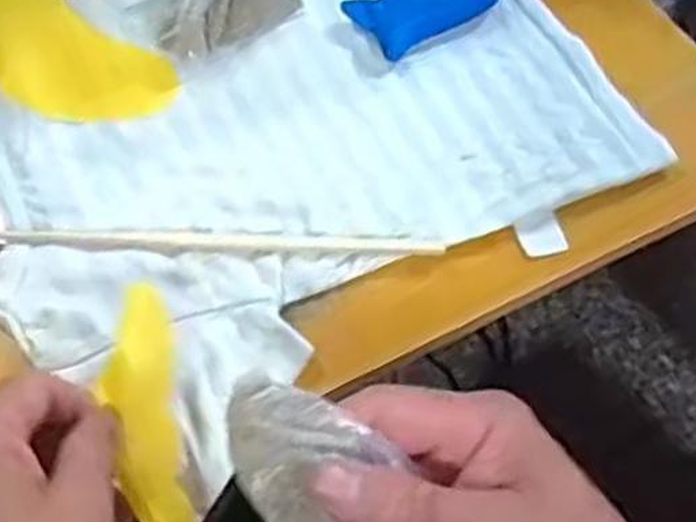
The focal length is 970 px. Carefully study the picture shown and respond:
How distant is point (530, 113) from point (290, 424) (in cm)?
26.1

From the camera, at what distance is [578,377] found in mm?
982

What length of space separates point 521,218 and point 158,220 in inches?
6.92

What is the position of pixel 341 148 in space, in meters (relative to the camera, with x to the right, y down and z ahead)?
(-0.003, -0.056, 0.489)

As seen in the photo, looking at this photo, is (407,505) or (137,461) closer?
(407,505)

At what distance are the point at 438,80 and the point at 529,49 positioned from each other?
0.177 ft

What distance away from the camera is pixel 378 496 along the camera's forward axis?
0.298 meters

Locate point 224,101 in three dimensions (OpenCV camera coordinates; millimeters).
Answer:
(-65, -85, 511)

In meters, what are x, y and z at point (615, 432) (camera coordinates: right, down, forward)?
(0.255, 0.164, 0.971)

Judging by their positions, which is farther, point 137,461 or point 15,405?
point 137,461

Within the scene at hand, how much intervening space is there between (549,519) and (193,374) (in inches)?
7.33

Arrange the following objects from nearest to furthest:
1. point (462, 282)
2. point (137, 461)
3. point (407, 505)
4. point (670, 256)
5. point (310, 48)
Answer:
point (407, 505) → point (137, 461) → point (462, 282) → point (310, 48) → point (670, 256)

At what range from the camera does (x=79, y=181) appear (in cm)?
47.9

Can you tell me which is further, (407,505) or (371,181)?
(371,181)

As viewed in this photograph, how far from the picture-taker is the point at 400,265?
0.468m

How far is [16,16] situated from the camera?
0.509 meters

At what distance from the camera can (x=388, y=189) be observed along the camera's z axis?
475 mm

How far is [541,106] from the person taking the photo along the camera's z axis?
0.508m

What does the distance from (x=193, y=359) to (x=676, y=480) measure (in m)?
0.650

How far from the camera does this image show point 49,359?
0.432 metres

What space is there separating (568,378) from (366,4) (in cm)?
56.3

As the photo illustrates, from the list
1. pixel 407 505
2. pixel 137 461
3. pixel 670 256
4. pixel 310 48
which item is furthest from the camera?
pixel 670 256

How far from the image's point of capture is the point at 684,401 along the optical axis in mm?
975
